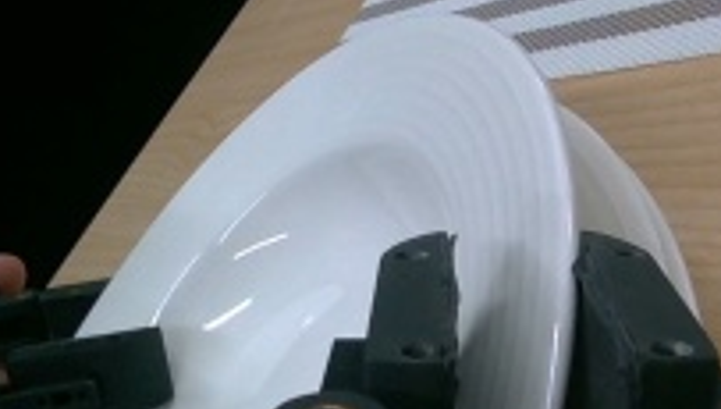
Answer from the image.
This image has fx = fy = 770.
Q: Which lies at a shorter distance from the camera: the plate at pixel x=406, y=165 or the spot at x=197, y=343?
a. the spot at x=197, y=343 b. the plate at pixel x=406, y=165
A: b
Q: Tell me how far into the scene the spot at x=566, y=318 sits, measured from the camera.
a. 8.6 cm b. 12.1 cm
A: a
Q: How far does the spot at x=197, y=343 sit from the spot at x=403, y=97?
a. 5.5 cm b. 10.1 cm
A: b
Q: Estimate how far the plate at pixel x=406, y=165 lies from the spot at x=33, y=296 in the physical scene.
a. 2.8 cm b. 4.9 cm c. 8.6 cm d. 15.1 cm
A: d
